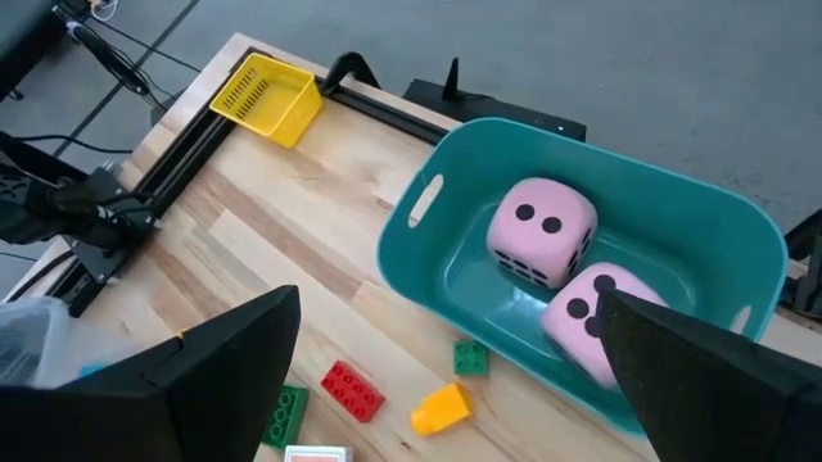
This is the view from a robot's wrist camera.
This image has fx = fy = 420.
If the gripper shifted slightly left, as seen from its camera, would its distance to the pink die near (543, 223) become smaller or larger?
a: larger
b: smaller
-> a
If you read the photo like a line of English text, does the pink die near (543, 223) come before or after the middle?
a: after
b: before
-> a
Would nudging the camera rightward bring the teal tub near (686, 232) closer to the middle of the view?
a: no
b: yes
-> b
